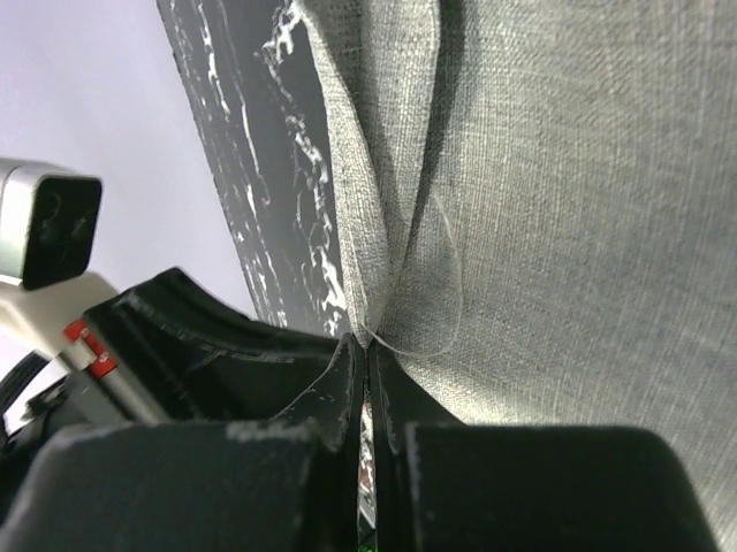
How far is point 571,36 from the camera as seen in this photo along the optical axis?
8.2 cm

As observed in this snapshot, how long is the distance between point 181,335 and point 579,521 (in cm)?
15.9

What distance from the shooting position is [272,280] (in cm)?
39.6

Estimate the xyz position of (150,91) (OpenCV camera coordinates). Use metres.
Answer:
(-0.207, -0.177, 0.416)

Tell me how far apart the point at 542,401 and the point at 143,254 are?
0.474 meters

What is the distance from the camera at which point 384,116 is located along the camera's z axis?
0.125 meters

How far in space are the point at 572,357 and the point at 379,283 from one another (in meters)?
0.057

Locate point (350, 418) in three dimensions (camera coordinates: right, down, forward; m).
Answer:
(-0.004, 0.024, 0.079)

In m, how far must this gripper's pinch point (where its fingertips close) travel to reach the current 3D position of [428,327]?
0.021

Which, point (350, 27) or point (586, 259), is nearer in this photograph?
point (586, 259)

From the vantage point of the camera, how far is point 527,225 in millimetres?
108

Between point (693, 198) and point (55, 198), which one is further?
point (55, 198)

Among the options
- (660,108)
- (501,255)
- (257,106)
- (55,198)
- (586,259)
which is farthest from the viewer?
(257,106)

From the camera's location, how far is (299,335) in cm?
19.7

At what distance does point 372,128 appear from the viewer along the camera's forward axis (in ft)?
0.420

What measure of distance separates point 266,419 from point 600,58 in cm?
16.1

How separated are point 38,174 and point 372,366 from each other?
13.3 cm

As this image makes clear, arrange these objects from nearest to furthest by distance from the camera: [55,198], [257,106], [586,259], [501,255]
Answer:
[586,259]
[501,255]
[55,198]
[257,106]

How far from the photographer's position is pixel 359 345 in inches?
5.00

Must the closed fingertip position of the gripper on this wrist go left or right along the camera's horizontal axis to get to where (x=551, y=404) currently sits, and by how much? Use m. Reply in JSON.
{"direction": "right", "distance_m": 0.051}

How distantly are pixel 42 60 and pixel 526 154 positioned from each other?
1.422 feet

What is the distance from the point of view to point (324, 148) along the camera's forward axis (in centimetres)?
20.0

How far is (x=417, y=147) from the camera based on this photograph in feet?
0.407

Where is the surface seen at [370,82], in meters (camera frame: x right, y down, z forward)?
(-0.001, -0.055, 0.124)

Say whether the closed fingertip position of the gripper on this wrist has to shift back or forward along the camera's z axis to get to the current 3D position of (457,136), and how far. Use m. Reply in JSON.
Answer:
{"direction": "back", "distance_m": 0.033}

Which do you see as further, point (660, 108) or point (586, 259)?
point (586, 259)

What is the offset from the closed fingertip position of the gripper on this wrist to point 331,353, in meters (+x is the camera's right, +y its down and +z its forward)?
(-0.015, 0.011, 0.036)
